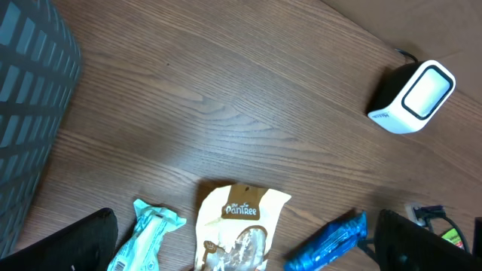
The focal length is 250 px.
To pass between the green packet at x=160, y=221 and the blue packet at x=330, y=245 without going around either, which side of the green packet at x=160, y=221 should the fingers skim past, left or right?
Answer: right
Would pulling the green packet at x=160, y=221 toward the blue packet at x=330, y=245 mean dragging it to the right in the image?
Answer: yes
